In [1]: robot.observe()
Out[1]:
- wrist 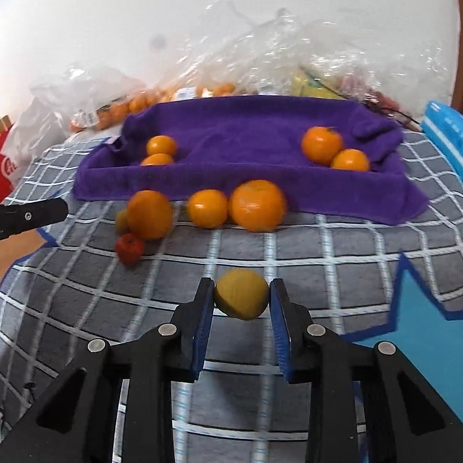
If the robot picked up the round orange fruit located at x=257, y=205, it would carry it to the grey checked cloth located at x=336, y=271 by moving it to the right in the frame.
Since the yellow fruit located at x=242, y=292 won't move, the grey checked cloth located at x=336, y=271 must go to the left in the image to meet it.
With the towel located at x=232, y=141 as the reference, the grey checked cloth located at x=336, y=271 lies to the right in the picture.
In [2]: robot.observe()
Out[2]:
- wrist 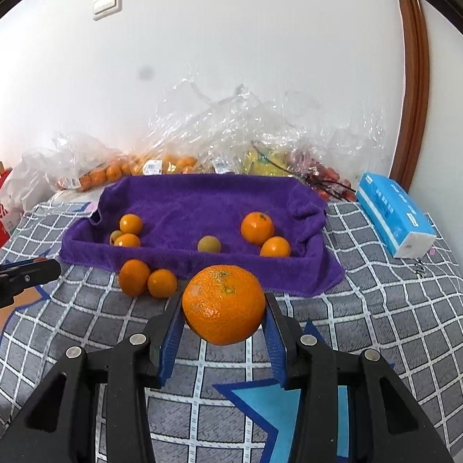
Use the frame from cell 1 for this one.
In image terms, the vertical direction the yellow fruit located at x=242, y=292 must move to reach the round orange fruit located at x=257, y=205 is up.
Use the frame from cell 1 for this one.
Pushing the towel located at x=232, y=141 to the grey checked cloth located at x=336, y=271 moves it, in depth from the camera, closer
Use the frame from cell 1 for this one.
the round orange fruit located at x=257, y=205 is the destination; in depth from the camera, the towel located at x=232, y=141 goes closer
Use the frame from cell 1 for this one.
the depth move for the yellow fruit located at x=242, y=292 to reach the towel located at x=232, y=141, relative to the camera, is farther
